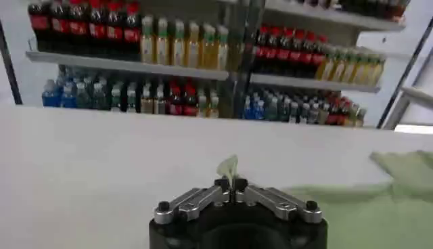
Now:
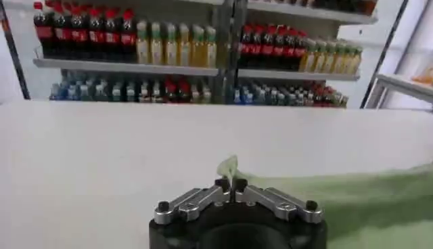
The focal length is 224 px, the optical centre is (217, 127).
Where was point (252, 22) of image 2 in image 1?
[267, 24]
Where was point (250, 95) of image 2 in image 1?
[261, 103]
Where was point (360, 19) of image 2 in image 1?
[386, 26]
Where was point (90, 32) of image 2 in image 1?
[90, 26]
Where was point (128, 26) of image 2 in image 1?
[132, 21]
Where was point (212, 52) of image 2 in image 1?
[222, 54]
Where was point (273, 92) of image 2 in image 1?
[286, 100]
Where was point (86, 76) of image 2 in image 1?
[85, 73]
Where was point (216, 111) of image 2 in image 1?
[229, 128]
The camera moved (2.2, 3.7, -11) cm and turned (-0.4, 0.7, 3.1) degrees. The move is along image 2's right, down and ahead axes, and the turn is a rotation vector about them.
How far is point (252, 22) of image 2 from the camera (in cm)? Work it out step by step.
Same point in image 1: (267, 24)
Lens distortion: small
With the camera's turn undone = (267, 24) rotated by (0.4, -0.7, -3.1) degrees = (259, 20)
Disparity in x = 259 - 252 = 7 px, too small to triangulate
Depth by eye ≈ 145.3 cm
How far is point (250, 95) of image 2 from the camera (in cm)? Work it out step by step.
Same point in image 1: (261, 103)
Lens distortion: small
With the camera's turn undone = (261, 103) rotated by (0.4, -0.7, -3.1) degrees = (257, 99)
Disparity in x = 257 - 250 = 7 px, too small to triangulate
Depth by eye ≈ 139.3 cm
